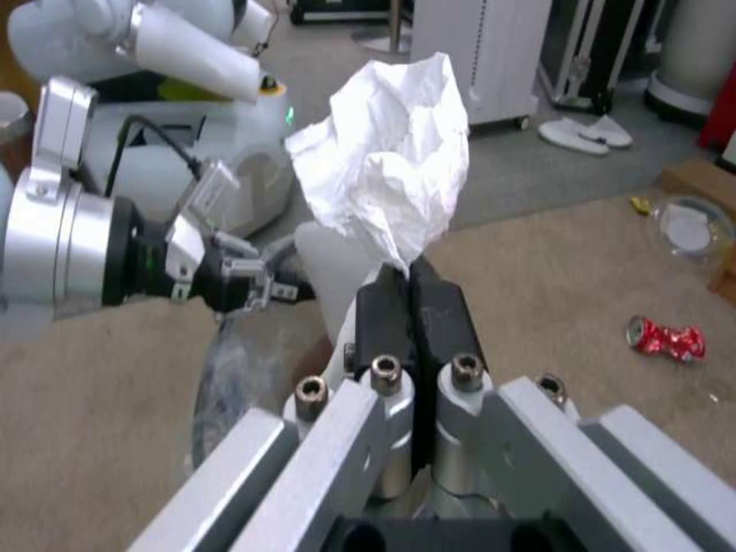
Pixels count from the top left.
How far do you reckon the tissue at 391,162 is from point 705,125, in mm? ~1962 millimetres
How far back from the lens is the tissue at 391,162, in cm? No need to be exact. It's 11 centimetres away.
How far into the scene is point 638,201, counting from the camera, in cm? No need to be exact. 119 centimetres from the camera.
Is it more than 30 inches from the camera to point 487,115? Yes
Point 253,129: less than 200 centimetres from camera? Yes
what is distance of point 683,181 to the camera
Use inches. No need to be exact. 48 inches.
